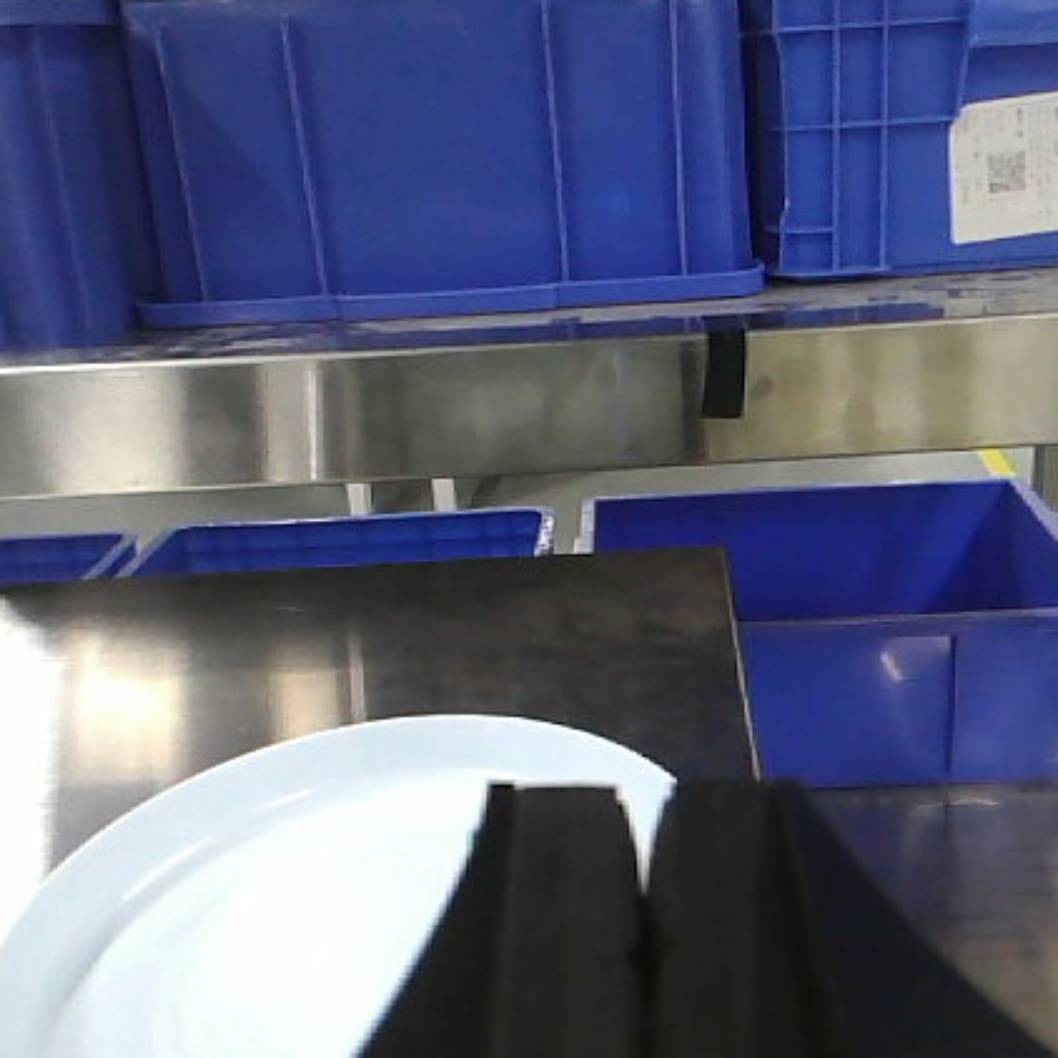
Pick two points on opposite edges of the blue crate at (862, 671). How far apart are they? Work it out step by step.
Real span ≈ 29.9 cm
Opposite edges: (854, 488), (868, 784)
Span in the image = √((868 - 854)² + (784 - 488)²) = 296 px
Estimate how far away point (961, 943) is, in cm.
96.7
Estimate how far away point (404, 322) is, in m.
0.68
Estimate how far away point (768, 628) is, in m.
1.08
